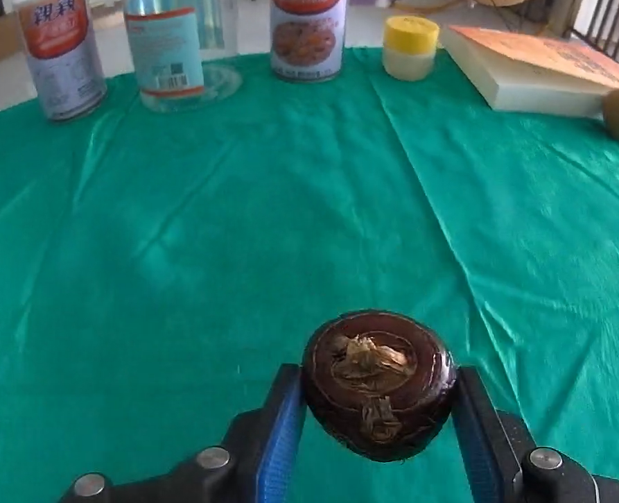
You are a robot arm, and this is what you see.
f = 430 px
**What's the camera's distance to the green tablecloth at (590,238)?
A: 40.9 cm B: 22.2 cm**
B

**The dark brown fruit at (380,394) closer than the surface at (379,125)?
A: No B: Yes**
B

**Looking at this photo, what's the depth of the surface at (70,79)?
A: 29.3 cm B: 50.6 cm**
A

**Depth-wise, which is further back, the surface at (544,300) or the surface at (358,84)?
A: the surface at (358,84) B: the surface at (544,300)**
A

**depth of the surface at (465,284)
A: 13.7 cm B: 20.2 cm**
B

**Estimate the distance that separates the dark brown fruit at (380,394) and the green tablecloth at (590,238).
A: 20.1 cm B: 36.8 cm**
A

